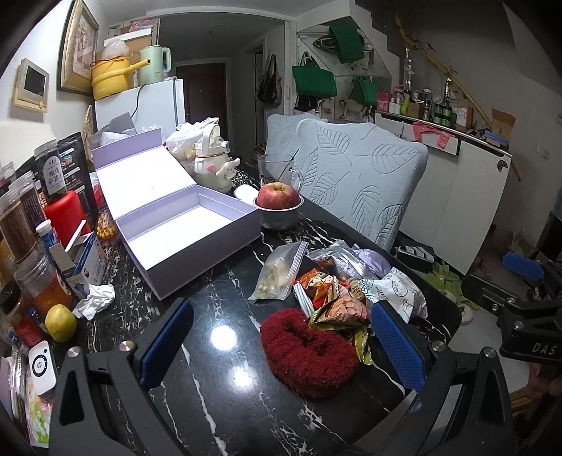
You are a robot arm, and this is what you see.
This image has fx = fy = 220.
Compared with point (398, 207), is point (239, 80) closer to the camera?
nope
Order point (120, 132) and point (374, 313) by distance to the camera: which is closest?
point (374, 313)
camera to point (214, 65) distance pls
I need it in centimetres.
276.2 centimeters
